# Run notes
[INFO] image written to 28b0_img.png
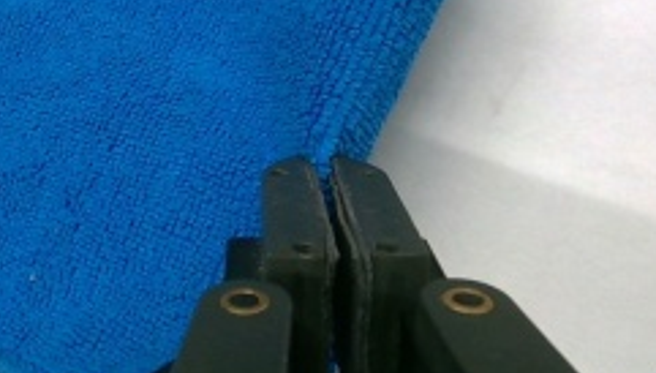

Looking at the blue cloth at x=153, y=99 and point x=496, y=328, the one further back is the blue cloth at x=153, y=99.
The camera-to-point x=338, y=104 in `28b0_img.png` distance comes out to 4.4 in.
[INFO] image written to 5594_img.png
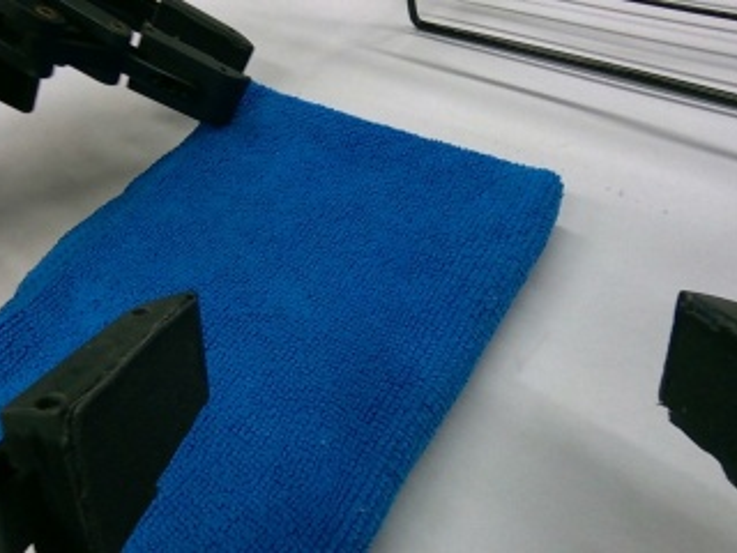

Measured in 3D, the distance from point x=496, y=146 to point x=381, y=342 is 4.0 in.
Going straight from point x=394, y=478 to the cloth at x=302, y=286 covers 2.5 in.
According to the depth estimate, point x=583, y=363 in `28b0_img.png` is 4.6 in from the camera.
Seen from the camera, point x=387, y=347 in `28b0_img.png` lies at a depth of 3.0 in.
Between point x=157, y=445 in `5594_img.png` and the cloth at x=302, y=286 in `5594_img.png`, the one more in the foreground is point x=157, y=445 in `5594_img.png`.
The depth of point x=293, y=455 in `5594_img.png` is 4.9 in.
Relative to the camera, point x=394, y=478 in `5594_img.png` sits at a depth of 4.7 in.
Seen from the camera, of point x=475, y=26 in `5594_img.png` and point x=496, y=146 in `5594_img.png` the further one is point x=475, y=26 in `5594_img.png`.
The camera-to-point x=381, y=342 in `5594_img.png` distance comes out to 5.4 in.
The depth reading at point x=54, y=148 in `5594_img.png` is 10.1 in.
